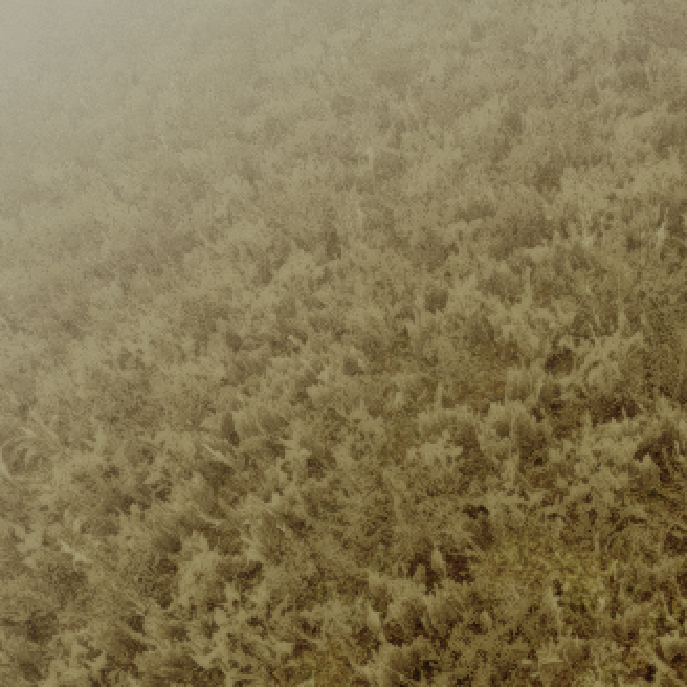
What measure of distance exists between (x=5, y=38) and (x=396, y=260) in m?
14.1

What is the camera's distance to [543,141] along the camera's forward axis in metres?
5.99

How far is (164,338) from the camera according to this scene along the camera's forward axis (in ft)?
18.9

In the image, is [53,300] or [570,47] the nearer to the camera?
[53,300]

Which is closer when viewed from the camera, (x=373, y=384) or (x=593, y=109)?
(x=373, y=384)

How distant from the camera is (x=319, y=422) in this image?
470 cm

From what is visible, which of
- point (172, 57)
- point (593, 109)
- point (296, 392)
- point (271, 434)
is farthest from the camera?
point (172, 57)

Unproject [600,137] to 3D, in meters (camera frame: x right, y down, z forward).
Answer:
(2.35, -1.88, 6.03)

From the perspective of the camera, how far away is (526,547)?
398 centimetres

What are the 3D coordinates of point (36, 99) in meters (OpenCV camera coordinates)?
(-5.29, -4.22, 11.94)

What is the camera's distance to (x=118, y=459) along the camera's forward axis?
520 centimetres

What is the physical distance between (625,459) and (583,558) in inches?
24.5

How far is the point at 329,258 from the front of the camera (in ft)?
21.7

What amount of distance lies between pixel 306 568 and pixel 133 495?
150 centimetres

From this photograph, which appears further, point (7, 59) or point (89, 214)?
point (7, 59)

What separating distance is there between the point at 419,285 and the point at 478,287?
51 centimetres

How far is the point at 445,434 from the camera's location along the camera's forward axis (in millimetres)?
4419

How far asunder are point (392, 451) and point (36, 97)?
10382 mm

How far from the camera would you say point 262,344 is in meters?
6.05

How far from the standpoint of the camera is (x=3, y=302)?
23.4ft

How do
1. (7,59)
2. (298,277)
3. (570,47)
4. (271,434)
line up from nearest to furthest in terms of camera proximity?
(271,434) < (298,277) < (570,47) < (7,59)

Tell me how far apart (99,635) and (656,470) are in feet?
11.6

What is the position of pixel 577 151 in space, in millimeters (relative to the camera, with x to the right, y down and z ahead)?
(2146, -1747, 6057)
